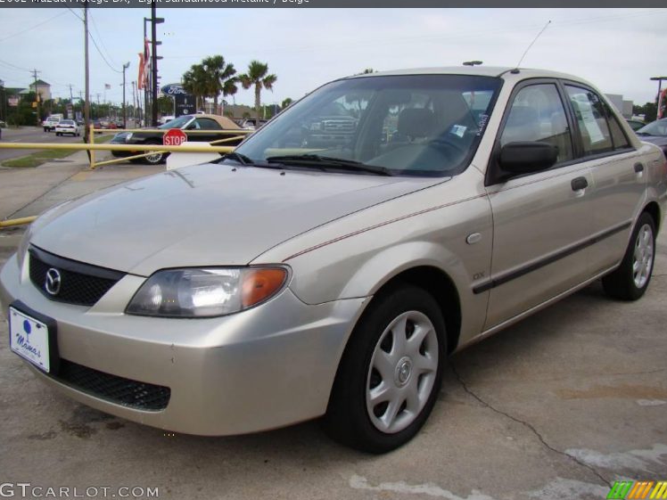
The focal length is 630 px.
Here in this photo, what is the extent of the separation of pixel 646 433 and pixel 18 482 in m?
2.57

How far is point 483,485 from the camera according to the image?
234 centimetres

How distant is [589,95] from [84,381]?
3537 millimetres

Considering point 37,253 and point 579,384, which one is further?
point 579,384

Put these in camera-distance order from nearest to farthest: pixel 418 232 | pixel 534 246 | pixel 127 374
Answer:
pixel 127 374
pixel 418 232
pixel 534 246

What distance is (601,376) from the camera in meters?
3.37

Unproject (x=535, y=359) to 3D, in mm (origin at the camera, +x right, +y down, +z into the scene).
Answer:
(1155, 627, 3592)

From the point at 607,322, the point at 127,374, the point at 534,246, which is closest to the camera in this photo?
the point at 127,374

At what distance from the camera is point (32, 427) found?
107 inches

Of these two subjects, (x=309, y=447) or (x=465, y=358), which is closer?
(x=309, y=447)

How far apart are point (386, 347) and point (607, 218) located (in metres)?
2.14

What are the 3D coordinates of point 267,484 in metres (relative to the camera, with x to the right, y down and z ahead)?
(-0.25, 0.87, 2.33)

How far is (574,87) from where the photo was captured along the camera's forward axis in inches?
157

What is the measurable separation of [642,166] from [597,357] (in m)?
1.55

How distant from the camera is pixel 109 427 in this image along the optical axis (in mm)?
2722

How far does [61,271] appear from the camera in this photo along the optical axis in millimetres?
2367

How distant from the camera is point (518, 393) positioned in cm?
315

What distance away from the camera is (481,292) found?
2884mm

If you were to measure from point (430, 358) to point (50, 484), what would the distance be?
1.54 m

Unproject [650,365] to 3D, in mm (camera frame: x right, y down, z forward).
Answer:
(1778, 650, 3514)

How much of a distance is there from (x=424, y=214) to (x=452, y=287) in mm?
366

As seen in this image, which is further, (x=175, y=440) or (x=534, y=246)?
(x=534, y=246)

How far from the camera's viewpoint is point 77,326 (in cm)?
219
